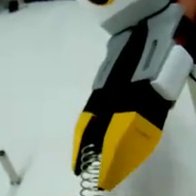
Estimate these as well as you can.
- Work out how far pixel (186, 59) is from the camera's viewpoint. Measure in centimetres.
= 11.9
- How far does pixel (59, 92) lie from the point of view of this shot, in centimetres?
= 39.3
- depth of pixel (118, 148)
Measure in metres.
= 0.112
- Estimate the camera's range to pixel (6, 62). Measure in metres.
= 0.525
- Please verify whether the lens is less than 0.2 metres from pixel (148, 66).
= Yes
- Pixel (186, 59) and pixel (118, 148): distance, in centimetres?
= 7.0
